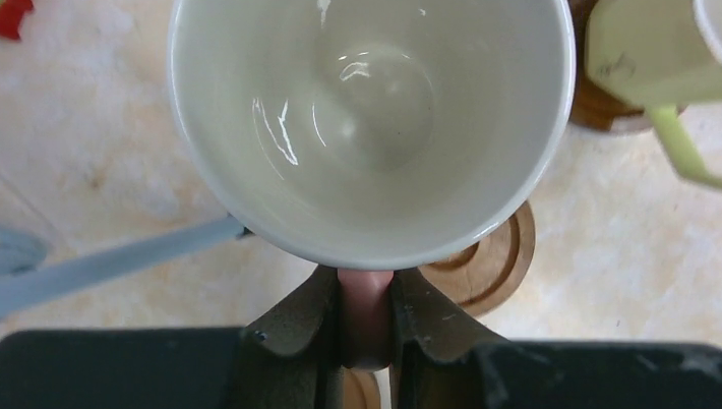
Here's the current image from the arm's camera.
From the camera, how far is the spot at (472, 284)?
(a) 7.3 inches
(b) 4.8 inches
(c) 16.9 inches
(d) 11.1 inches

d

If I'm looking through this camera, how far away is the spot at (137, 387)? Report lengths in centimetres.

3.2 centimetres

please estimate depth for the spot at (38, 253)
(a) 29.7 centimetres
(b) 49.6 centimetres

a

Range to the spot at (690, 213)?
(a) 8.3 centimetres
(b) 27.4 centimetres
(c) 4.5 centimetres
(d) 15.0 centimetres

b

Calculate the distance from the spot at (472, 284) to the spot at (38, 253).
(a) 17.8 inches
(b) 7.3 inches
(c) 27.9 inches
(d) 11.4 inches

d

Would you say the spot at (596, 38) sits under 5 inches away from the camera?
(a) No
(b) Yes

a

